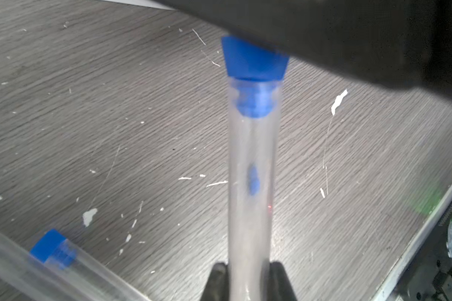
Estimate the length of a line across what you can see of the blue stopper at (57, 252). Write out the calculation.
Actual size ≈ 2.2 cm
Endpoints: (40, 239), (70, 263)
Size in the image = √((70 - 40)² + (263 - 239)²) = 38 px
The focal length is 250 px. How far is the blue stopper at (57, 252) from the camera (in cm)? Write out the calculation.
Depth = focal length · actual size / size in the image = 250 · 2.2 / 38 = 14.5 cm
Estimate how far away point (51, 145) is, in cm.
16.6
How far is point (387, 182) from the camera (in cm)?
26.8
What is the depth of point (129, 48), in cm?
19.9
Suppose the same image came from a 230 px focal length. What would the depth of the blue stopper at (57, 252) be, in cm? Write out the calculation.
Depth = focal length · actual size / size in the image = 230 · 2.2 / 38 = 13.3 cm
